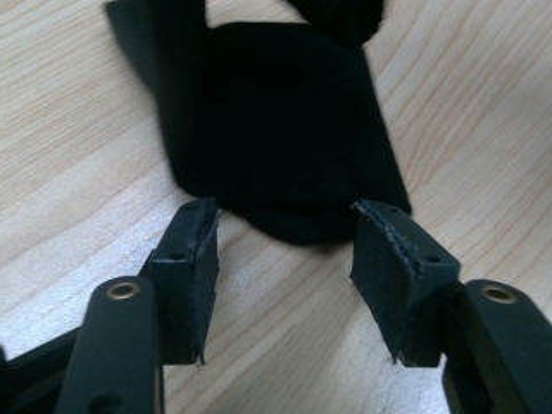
Prompt: what depth is the surface at x=423, y=135 at
Measure in cm. Say it as you would aloud.
Response: fourteen centimetres

Prompt: Which sits closer to the camera, the surface at x=218, y=376 or the surface at x=466, y=311, in this frame?
Response: the surface at x=466, y=311

Prompt: does the surface at x=199, y=250 exceed 12 centimetres in distance from the camera
Yes or no?
Response: no

